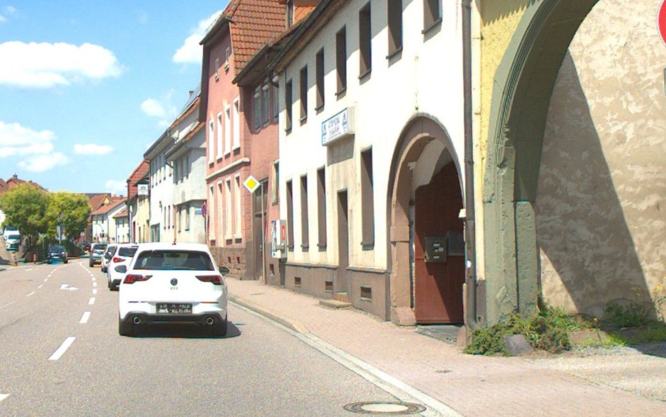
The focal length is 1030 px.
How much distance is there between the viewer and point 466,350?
44.0ft

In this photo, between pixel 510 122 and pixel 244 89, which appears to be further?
pixel 244 89

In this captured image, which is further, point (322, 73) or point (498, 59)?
point (322, 73)

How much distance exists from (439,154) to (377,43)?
2.62 m

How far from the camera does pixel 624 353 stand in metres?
12.5

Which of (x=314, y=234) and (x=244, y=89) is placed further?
(x=244, y=89)

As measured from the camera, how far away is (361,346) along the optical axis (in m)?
14.8

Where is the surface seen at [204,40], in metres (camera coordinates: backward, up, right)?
(-43.05, 6.69, -5.37)

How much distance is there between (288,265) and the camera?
92.5 feet

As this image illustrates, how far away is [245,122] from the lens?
36.8 metres

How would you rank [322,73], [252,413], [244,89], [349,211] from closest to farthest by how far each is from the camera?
[252,413], [349,211], [322,73], [244,89]

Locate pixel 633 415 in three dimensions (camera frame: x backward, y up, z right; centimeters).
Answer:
(-839, -159, 241)

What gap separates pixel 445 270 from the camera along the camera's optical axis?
59.0 ft

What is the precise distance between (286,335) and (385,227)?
9.76 ft

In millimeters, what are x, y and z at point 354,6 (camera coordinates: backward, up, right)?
(-20644, 3813, 417)

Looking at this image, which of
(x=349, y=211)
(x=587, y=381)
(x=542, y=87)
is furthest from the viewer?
(x=349, y=211)

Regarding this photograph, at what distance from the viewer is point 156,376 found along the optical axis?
1131 centimetres

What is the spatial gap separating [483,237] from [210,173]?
104 feet

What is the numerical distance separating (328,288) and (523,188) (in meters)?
10.1

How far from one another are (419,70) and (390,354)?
4636 millimetres

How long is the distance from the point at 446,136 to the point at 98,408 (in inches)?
298

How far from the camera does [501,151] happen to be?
1323 centimetres

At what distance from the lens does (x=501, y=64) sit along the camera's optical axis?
1323cm
